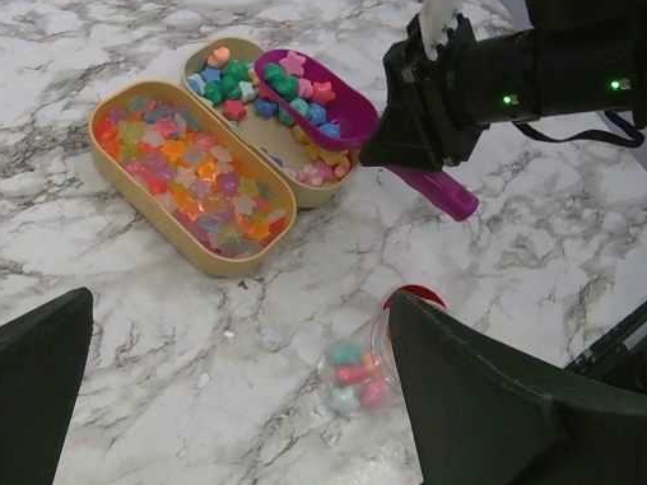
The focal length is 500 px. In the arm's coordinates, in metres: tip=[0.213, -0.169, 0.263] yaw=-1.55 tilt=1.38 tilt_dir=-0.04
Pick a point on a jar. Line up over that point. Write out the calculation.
Jar: at (358, 379)
Spot straight below the gripper: (162, 424)
Gap right in the picture ≈ 0.151 m
Gap up in the picture ≈ 0.036 m
Picture right, in the arm's axes = (cos(yaw), sin(yaw)) = (cos(-1.55), sin(-1.55)) = (0.021, -1.000)
Picture up, in the arm's axes = (-sin(yaw), cos(yaw)) = (1.000, 0.021)
Move = gap right × picture right + gap up × picture up = 0.151 × (0.021, -1.000) + 0.036 × (1.000, 0.021) = (0.039, -0.150) m
Goal = tip + move = (0.213, -0.169) + (0.039, -0.150) = (0.252, -0.319) m
Length of the move = √(0.039² + (-0.150)²) = 0.155 m
Already lined up (within 0.02 m)? 0.155 ≥ 0.02, so no
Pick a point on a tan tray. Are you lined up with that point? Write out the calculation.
Tan tray: at (212, 264)
Spot straight below the gripper: (162, 424)
Gap right in the picture ≈ 0.026 m
Gap up in the picture ≈ 0.119 m
Picture right, in the arm's axes = (cos(yaw), sin(yaw)) = (cos(-1.55), sin(-1.55)) = (0.021, -1.000)
Picture up, in the arm's axes = (-sin(yaw), cos(yaw)) = (1.000, 0.021)
Move = gap right × picture right + gap up × picture up = 0.026 × (0.021, -1.000) + 0.119 × (1.000, 0.021) = (0.120, -0.024) m
Goal = tip + move = (0.213, -0.169) + (0.120, -0.024) = (0.333, -0.193) m
Length of the move = √(0.120² + (-0.024)²) = 0.122 m
Lined up (within 0.02 m)? 0.122 ≥ 0.02, so no
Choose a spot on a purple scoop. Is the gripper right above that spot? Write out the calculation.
Purple scoop: at (350, 111)
Spot straight below the gripper: (162, 424)
Gap right in the picture ≈ 0.144 m
Gap up in the picture ≈ 0.272 m
Picture right, in the arm's axes = (cos(yaw), sin(yaw)) = (cos(-1.55), sin(-1.55)) = (0.021, -1.000)
Picture up, in the arm's axes = (-sin(yaw), cos(yaw)) = (1.000, 0.021)
Move = gap right × picture right + gap up × picture up = 0.144 × (0.021, -1.000) + 0.272 × (1.000, 0.021) = (0.275, -0.138) m
Goal = tip + move = (0.213, -0.169) + (0.275, -0.138) = (0.488, -0.307) m
Length of the move = √(0.275² + (-0.138)²) = 0.308 m
Lined up (within 0.02 m)? 0.308 ≥ 0.02, so no
